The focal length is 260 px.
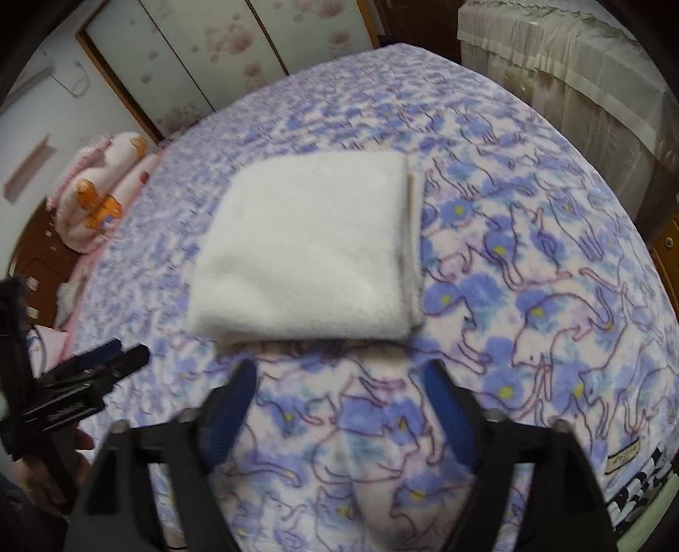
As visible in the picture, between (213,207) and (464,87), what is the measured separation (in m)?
0.654

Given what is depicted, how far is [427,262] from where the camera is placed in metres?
0.276

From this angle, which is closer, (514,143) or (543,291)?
(543,291)

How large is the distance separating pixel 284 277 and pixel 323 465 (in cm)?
18.6

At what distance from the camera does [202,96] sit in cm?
147.7

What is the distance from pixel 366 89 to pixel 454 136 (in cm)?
38.6

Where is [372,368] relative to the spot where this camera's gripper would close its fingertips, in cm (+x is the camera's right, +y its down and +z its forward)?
(3.0, 3.7, 11.4)

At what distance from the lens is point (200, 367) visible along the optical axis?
310mm

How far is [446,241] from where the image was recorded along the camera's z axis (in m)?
0.277

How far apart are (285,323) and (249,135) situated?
0.696m

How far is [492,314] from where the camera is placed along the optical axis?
0.224 m

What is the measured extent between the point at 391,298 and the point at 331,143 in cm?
37.2

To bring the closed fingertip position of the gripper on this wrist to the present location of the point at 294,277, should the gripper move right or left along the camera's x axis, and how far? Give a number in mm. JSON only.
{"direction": "left", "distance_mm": 44}

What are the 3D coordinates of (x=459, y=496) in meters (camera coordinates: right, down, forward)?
(0.106, 0.180, 0.159)

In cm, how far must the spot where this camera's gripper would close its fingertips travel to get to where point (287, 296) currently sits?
12.6

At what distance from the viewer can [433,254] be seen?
277 mm

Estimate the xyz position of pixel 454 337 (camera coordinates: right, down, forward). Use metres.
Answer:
(0.110, 0.043, 0.231)

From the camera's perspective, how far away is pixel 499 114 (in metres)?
0.342

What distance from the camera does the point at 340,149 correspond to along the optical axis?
1.378ft

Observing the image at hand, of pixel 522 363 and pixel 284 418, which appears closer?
pixel 522 363

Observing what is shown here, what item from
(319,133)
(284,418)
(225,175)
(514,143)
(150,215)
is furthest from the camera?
(150,215)

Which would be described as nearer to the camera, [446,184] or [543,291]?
[543,291]

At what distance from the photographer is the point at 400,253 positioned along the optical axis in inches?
9.60

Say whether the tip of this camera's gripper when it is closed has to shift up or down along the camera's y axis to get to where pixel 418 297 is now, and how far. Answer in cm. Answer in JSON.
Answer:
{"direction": "up", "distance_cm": 3.1}

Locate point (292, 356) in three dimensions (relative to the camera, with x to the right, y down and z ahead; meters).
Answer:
(-0.053, 0.069, 0.275)

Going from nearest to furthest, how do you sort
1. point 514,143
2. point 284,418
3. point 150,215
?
point 284,418 < point 514,143 < point 150,215

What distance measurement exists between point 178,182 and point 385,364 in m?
0.892
